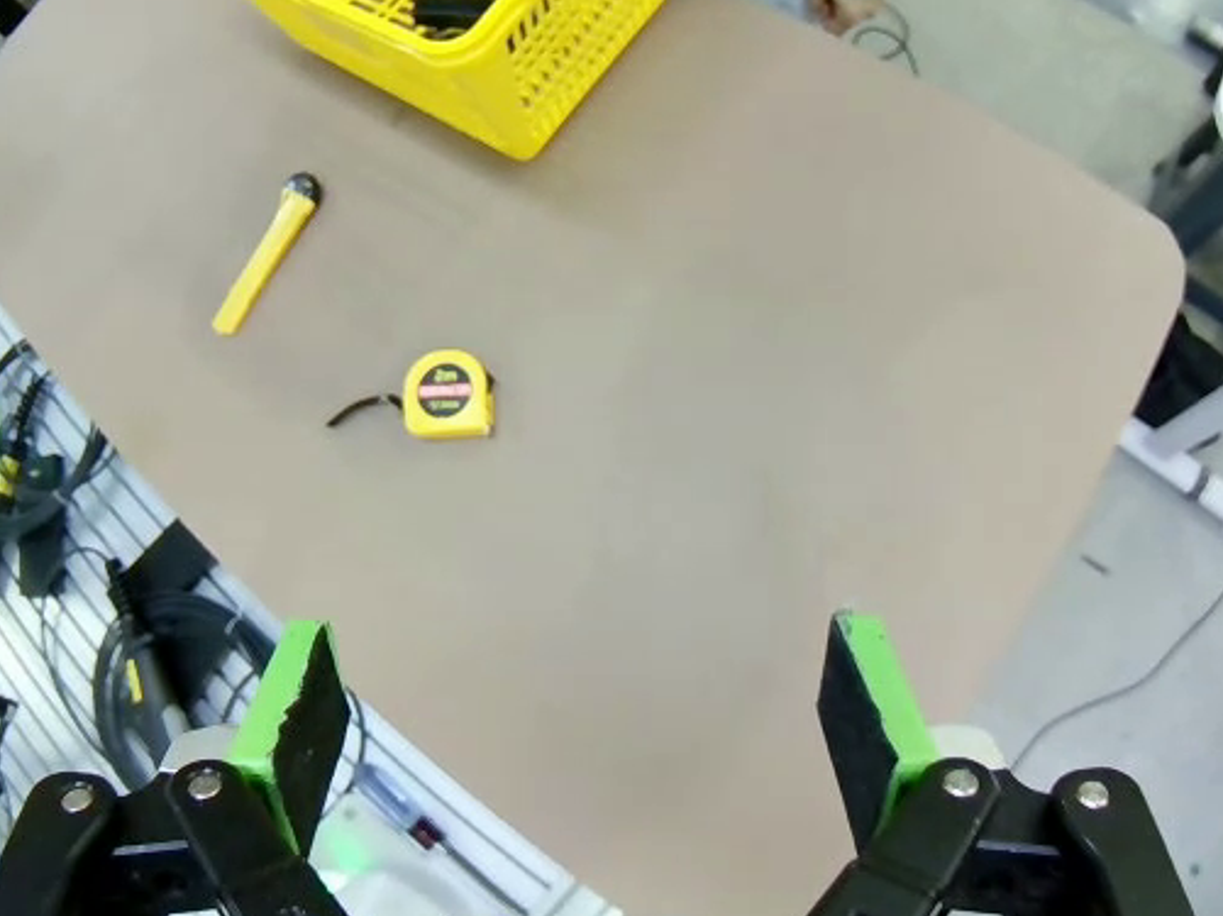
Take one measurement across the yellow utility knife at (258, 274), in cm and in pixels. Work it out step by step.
Actual span: about 14.1 cm
Endpoints: (228, 333), (312, 175)
Apparent span = sqrt((312 - 228)^2 + (333 - 175)^2) = 179 px
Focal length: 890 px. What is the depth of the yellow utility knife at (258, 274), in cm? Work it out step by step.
Depth = focal length * actual span / apparent span = 890 * 14.1 / 179 = 70.1 cm
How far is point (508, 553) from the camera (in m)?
0.57
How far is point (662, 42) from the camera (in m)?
0.67
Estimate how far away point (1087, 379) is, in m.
0.52
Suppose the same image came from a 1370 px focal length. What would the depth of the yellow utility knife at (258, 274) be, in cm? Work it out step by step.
Depth = focal length * actual span / apparent span = 1370 * 14.1 / 179 = 107.9 cm
